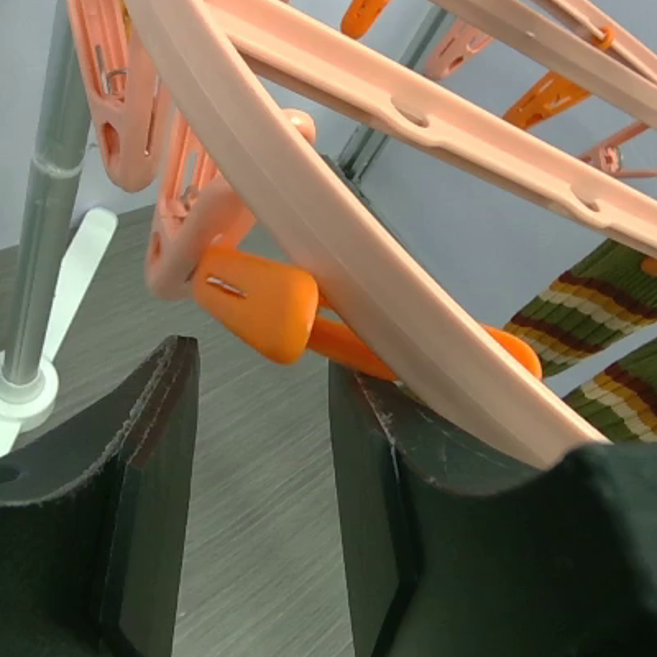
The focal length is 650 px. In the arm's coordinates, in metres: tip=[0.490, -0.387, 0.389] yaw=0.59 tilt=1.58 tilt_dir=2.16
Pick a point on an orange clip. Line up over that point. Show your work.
Orange clip: pixel (261, 314)
Going straight down, the gripper lands at: (82, 649)
Error right in the image ≈ -0.012 m (as if seen from straight overhead; perspective puts the point's pixel right of the landing spot)
Error up in the image ≈ -0.016 m (as if seen from straight overhead; perspective puts the point's pixel above the landing spot)
Image right, in the arm's axes = (cos(yaw), sin(yaw)) = (cos(0.59), sin(0.59)) = (0.831, 0.556)
Image up, in the arm's axes = (-sin(yaw), cos(yaw)) = (-0.556, 0.831)
Move = error right × image right + error up × image up = -0.012 × (0.831, 0.556) + (-0.016) × (-0.556, 0.831) = (-0.001, -0.020) m
New position = tip + move = (0.490, -0.387) + (-0.001, -0.020) = (0.489, -0.407) m
Length of the move = √((-0.001)² + (-0.020)²) = 0.02002 m
Lined up before moving (within 0.02 m)? 0.02002 ≥ 0.02, so no
